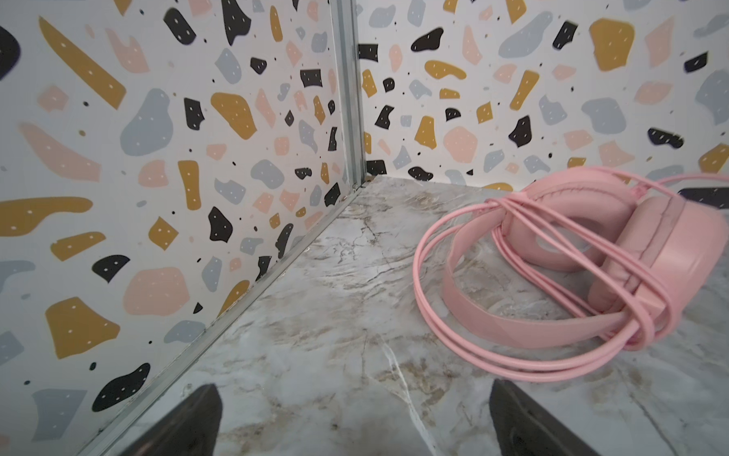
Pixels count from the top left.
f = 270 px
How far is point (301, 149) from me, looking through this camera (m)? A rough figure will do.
approx. 0.45 meters

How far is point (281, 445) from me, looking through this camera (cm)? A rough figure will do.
approx. 18 centimeters

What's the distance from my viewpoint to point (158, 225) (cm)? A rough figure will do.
approx. 27 centimeters

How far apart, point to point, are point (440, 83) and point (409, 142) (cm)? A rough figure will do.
approx. 11 centimeters

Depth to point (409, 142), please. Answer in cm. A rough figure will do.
approx. 54 centimeters

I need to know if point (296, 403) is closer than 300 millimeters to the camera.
yep

